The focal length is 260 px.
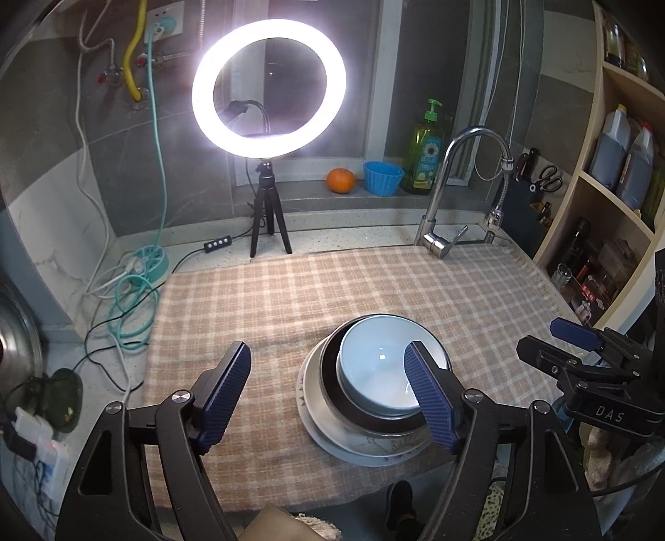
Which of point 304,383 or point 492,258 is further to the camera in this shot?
point 492,258

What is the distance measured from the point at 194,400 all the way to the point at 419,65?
2.803ft

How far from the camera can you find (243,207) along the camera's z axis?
58.5cm

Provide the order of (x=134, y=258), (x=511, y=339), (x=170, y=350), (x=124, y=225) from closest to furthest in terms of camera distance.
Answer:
(x=170, y=350), (x=511, y=339), (x=134, y=258), (x=124, y=225)

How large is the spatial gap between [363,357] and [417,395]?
13.5 cm

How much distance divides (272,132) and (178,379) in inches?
17.31

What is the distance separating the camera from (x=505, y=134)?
0.575 meters

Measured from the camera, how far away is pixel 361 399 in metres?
0.199

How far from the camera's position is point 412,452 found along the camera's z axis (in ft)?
0.791

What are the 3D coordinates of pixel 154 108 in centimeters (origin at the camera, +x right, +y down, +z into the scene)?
(-27.5, -26.6, 26.9)

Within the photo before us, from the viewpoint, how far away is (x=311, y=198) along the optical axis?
615mm

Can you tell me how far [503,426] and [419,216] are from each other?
721 millimetres

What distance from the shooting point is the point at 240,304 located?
419 mm

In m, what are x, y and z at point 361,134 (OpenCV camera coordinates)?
(0.096, -0.412, 0.659)

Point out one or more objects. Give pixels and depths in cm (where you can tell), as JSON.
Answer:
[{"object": "dark bowl", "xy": [330, 366], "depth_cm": 24.0}, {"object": "checked cloth", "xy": [374, 287], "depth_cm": 47.1}, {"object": "lit ring light", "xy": [267, 87]}, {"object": "pale blue bowl", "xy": [380, 366], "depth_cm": 22.8}, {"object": "white plate", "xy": [315, 420], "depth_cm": 24.3}, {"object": "small tripod", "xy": [267, 216]}]

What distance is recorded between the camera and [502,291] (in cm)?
49.6

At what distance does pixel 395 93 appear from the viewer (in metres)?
0.572

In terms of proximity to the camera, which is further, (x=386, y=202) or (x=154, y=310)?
(x=386, y=202)
